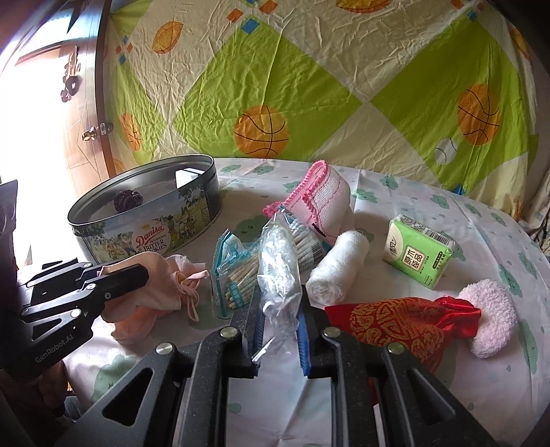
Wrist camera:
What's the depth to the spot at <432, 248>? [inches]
It's about 5.8 in away.
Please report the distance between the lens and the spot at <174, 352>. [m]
Approximately 0.065 m.
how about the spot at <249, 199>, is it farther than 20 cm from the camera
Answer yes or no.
Yes.
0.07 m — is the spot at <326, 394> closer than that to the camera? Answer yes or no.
No.
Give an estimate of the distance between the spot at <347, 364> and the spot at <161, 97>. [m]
Around 0.756 m, point to point.
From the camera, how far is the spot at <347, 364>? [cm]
That's 5.9 cm.
